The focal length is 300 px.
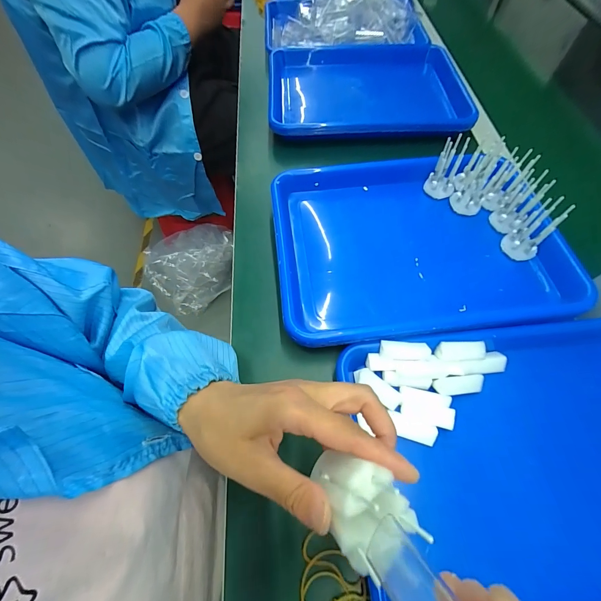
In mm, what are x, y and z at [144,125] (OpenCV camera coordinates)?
(-389, -436, 759)

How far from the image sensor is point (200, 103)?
797 mm

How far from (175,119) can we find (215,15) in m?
0.288

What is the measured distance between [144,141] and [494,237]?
0.830 metres

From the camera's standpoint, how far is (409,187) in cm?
43.0

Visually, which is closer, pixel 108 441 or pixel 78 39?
pixel 108 441

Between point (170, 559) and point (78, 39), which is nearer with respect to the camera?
point (170, 559)

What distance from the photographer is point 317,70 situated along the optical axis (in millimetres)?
601

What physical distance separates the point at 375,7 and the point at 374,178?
46.8 centimetres

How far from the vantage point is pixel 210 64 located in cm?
79.7

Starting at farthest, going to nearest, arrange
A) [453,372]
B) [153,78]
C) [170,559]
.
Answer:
[153,78], [453,372], [170,559]

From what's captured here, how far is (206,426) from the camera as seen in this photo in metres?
0.198

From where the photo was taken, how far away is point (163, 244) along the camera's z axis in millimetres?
1102

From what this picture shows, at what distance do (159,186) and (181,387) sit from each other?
0.926 meters

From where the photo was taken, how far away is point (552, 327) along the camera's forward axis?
0.314 metres

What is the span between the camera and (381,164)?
41.7cm

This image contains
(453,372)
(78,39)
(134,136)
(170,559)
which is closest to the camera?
(170,559)

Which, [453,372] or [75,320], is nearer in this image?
[75,320]

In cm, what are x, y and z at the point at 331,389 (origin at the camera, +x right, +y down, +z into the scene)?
(2.1, 5.9, 20.3)

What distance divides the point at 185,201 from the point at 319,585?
1028mm

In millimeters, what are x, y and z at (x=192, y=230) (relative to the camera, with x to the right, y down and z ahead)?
(-397, -258, 1119)

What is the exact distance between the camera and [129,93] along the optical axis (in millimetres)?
645

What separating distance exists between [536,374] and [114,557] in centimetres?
39.6
